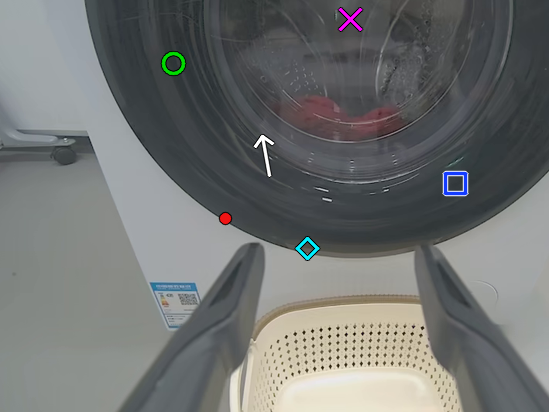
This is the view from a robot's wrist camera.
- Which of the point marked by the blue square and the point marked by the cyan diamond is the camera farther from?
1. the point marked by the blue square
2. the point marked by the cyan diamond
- 2
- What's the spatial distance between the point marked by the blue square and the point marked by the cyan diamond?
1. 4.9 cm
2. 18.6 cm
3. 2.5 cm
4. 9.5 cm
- 2
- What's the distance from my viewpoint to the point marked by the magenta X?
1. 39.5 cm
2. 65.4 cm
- 1
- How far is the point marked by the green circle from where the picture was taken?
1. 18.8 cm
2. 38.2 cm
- 2
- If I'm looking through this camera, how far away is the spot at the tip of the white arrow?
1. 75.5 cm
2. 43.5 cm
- 2
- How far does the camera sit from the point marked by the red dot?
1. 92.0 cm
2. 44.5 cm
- 2
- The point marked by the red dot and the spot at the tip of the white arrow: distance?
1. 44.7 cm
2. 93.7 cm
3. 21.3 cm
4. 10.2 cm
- 4
